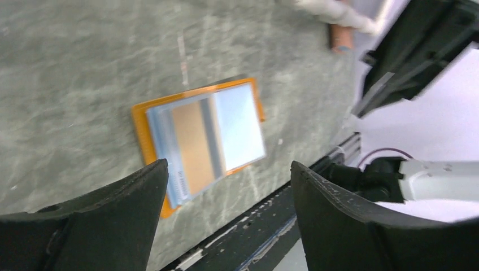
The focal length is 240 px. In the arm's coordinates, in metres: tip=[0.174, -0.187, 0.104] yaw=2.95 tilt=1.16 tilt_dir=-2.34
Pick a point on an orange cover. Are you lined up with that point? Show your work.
Orange cover: pixel (138, 109)
Going straight down, the gripper lands at: (150, 156)
Offset right in the image ≈ -0.010 m
Offset up in the image ≈ 0.038 m
Image right, in the arm's axes = (cos(yaw), sin(yaw)) = (cos(2.95), sin(2.95)) = (-0.982, 0.190)
Image up, in the arm's axes = (-sin(yaw), cos(yaw)) = (-0.190, -0.982)
Move = offset right * image right + offset up * image up = -0.010 * (-0.982, 0.190) + 0.038 * (-0.190, -0.982) = (0.003, -0.039) m
Target = tip + move = (0.174, -0.187) + (0.003, -0.039) = (0.177, -0.226) m
Distance to move = sqrt(0.003^2 + (-0.039)^2) = 0.039 m
Lined up (within 0.02 m)? 0.039 >= 0.02, so no
